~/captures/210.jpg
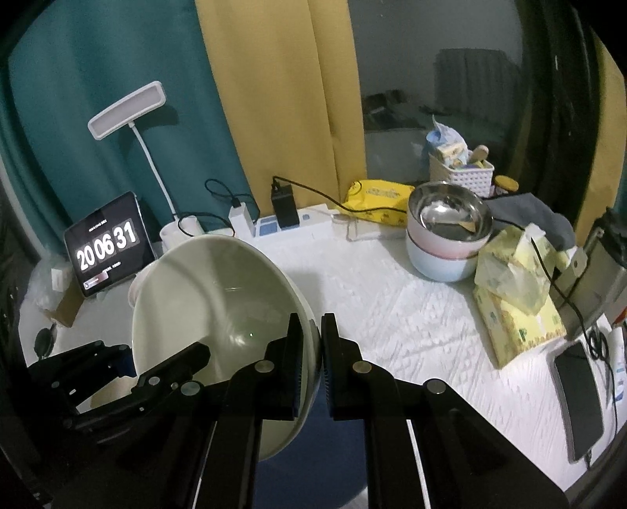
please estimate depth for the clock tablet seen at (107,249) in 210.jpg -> It's 40.6 centimeters away.
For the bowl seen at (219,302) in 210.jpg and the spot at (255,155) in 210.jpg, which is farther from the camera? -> The spot at (255,155) in 210.jpg lies farther out.
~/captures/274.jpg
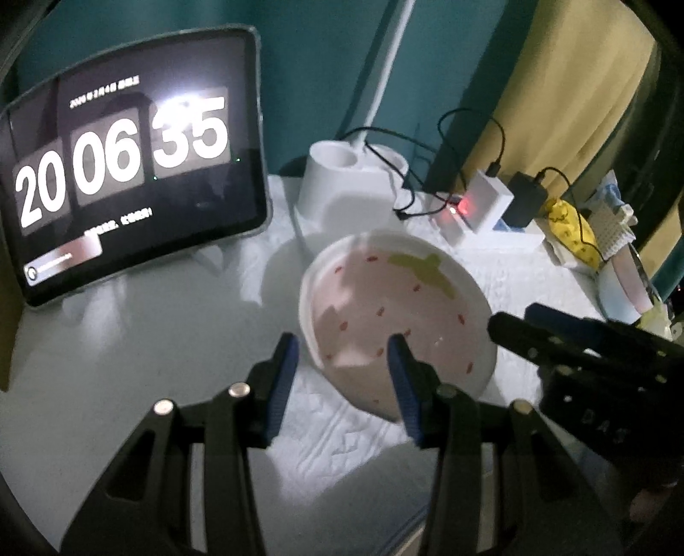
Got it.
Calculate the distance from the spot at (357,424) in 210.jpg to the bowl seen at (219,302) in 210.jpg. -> Close to 18.4 centimeters.
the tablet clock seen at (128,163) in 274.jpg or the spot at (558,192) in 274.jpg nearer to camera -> That would be the tablet clock seen at (128,163) in 274.jpg.
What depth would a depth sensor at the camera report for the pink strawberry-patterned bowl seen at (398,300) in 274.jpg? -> It's roughly 19.5 centimeters from the lens.
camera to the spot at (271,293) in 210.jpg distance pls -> Maybe 15.1 centimeters.
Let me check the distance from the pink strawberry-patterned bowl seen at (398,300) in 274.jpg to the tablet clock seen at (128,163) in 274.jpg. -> Looks like 22.7 centimeters.
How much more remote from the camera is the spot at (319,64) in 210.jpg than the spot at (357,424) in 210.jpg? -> Just about 7.6 centimeters.
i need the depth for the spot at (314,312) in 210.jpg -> I'd say 32.0 centimeters.
